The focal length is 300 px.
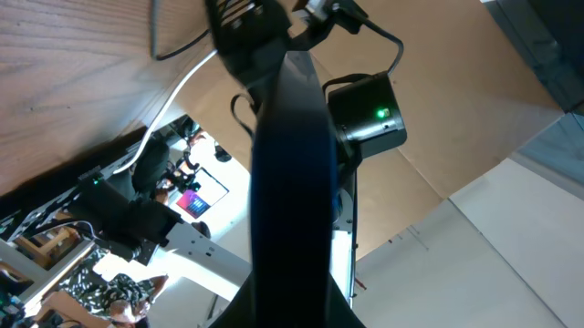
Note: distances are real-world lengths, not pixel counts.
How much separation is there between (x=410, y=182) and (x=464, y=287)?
2330 mm

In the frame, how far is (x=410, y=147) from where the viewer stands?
0.949m

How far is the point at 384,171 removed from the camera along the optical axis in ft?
3.241

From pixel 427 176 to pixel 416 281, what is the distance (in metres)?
2.834

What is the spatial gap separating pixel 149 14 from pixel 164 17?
1.25 inches

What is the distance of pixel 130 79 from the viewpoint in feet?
1.144

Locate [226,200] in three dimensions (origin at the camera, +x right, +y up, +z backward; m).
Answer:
(-0.755, -0.408, -3.318)

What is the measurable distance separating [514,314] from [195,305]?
301.5 centimetres

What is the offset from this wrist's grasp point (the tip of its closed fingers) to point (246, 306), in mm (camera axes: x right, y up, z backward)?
(-9, 5, 35)

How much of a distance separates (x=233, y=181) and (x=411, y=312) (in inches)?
92.66

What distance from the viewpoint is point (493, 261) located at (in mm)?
2568

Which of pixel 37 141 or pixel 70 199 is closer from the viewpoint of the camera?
pixel 37 141

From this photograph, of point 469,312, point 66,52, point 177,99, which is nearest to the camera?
point 66,52

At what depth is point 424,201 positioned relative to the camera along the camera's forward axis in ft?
3.296

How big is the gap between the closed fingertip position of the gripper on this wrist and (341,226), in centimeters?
23.0

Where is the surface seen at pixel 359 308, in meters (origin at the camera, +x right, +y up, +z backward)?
(0.892, -1.959, -4.007)

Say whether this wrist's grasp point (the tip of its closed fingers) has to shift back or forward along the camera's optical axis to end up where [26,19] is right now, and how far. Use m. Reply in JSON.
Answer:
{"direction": "forward", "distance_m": 0.065}

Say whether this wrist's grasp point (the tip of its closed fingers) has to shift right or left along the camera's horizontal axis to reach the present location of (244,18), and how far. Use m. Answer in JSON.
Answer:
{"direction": "left", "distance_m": 0.039}

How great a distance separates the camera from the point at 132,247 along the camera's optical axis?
1.330 feet

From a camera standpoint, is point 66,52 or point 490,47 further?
point 490,47

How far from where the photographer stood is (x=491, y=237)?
8.872 ft

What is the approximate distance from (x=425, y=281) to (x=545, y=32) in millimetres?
2986

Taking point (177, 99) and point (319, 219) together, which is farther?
point (177, 99)

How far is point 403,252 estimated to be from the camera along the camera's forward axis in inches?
146.21

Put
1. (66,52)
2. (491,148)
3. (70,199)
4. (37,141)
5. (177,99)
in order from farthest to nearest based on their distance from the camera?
1. (491,148)
2. (177,99)
3. (70,199)
4. (37,141)
5. (66,52)

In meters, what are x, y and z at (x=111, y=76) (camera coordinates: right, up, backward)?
(-0.185, 0.090, -0.298)

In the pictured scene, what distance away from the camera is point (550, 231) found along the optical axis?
7.234ft
